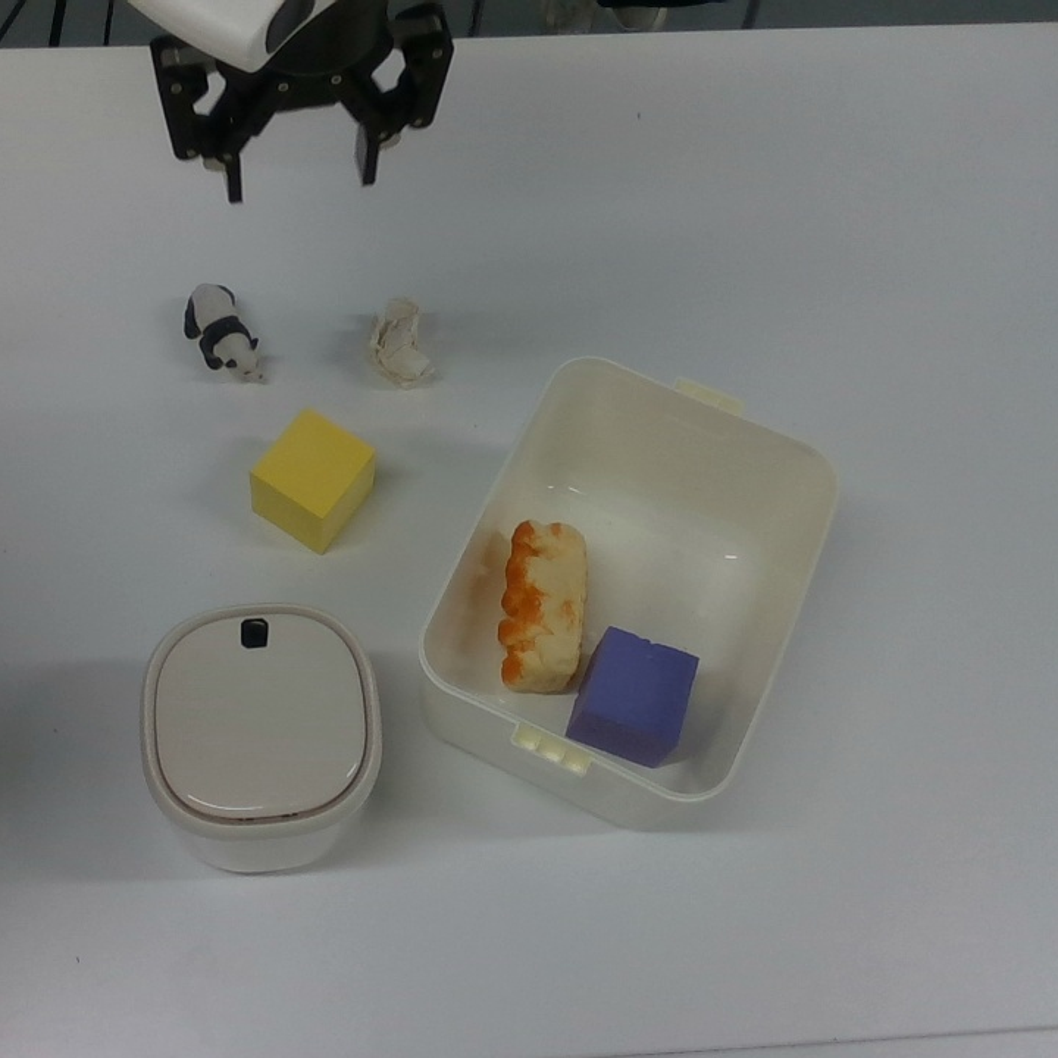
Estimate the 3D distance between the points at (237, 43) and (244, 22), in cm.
0.8
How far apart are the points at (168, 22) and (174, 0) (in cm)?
1.0
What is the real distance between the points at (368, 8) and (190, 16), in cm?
9.8
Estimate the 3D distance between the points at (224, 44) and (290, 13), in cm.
3.1
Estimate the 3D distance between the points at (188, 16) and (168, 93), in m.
0.117
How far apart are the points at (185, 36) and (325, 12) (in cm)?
7.2
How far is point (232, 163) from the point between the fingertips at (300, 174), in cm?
5.1
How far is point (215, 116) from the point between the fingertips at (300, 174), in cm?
6.6
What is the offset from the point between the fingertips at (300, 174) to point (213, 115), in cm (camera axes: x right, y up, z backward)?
-4.2, 1.6, 4.9
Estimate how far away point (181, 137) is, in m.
0.640
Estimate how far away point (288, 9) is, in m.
0.501
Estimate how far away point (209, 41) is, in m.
0.499
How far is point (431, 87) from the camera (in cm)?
64.1
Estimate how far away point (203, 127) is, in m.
0.652
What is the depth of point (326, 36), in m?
0.559
